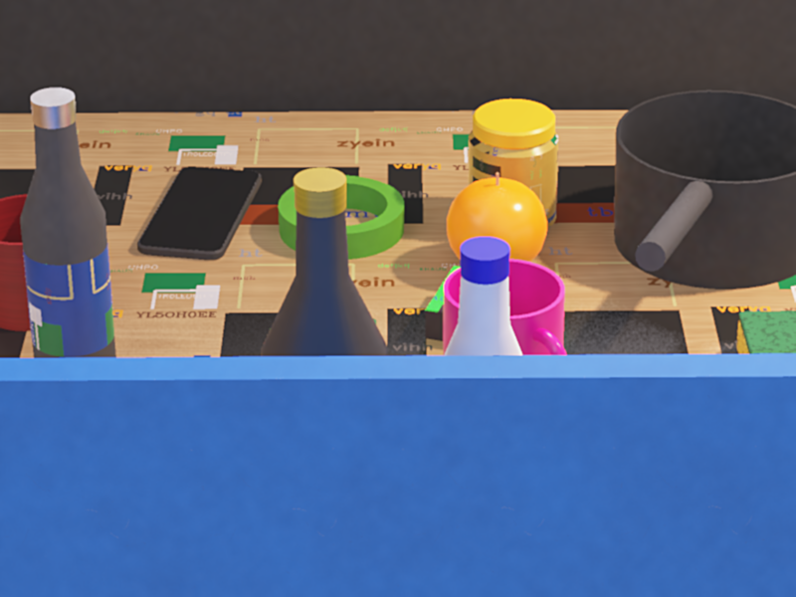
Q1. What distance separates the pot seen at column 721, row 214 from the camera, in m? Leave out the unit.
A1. 1.80

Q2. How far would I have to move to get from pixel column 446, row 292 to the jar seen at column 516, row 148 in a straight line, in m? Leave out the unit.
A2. 0.25

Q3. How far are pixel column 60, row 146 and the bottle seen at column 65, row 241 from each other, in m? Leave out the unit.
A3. 0.07

